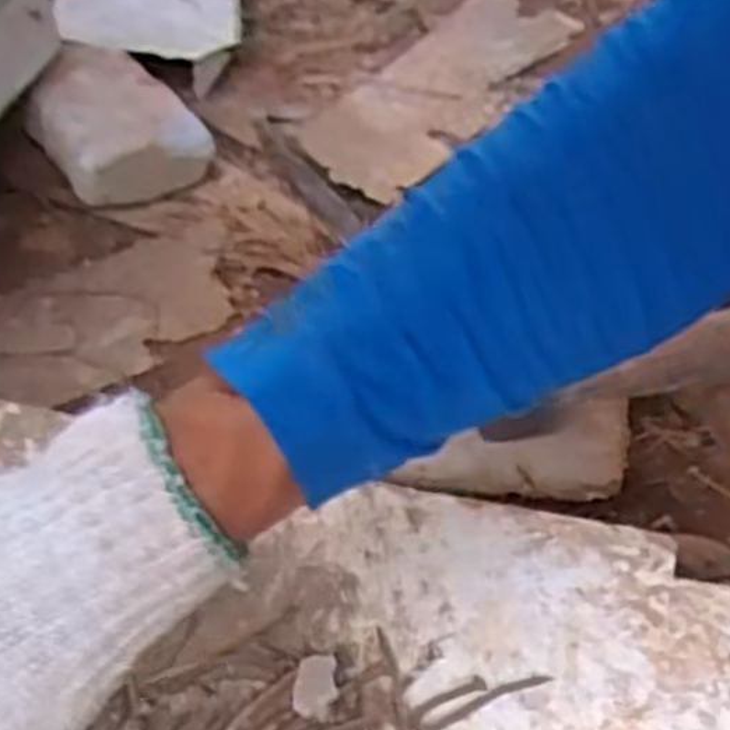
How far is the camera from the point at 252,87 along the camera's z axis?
734mm

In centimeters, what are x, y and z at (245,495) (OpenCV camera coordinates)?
(-2.9, 3.3, 27.4)

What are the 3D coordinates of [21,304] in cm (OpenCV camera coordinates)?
(-17.1, -2.8, 57.6)

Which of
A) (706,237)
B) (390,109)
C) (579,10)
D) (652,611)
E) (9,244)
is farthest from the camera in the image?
(579,10)

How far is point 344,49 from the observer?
2.547 feet

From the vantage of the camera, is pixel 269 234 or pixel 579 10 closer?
pixel 269 234

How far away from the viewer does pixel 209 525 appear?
265mm

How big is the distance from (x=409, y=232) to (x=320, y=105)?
1.475ft

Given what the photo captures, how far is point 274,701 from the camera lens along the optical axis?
356mm

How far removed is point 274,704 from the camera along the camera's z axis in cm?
35.5

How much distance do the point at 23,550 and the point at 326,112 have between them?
502 millimetres

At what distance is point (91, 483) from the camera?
267 millimetres

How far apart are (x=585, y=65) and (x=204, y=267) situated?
0.332 meters

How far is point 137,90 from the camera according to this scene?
2.134 ft

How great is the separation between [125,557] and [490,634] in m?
0.164

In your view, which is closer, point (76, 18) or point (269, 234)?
point (269, 234)

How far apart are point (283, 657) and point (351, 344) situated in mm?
140

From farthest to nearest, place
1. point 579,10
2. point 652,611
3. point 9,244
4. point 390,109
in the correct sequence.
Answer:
point 579,10, point 390,109, point 9,244, point 652,611

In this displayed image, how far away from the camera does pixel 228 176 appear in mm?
662

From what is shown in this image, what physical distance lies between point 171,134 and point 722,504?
35.0 cm

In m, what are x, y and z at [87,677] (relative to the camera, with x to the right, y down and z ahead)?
(-0.067, 0.075, 0.262)

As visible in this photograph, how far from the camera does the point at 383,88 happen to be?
735mm
